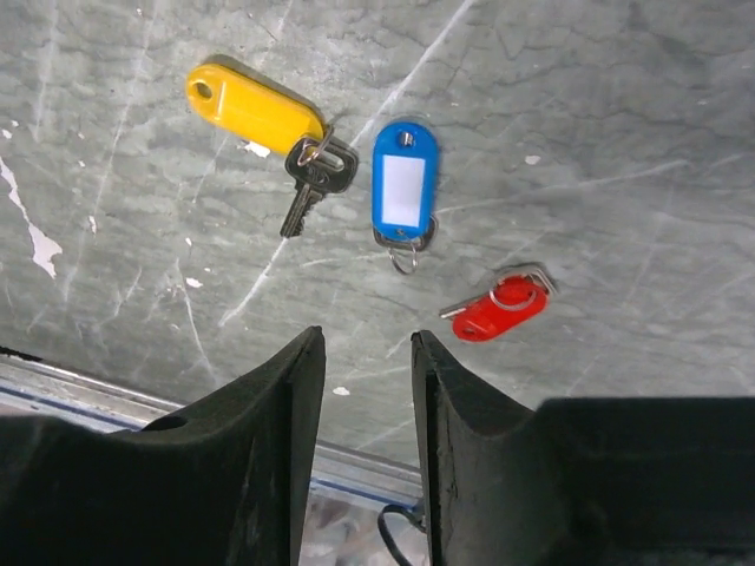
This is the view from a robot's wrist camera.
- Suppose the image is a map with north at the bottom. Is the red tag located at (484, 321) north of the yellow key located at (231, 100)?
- yes
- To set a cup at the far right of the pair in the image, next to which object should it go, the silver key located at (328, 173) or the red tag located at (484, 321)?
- the red tag
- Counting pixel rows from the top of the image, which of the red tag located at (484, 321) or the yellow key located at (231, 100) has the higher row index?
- the red tag
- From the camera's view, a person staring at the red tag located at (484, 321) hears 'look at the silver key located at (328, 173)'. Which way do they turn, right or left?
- left
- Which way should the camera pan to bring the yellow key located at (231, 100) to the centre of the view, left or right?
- left
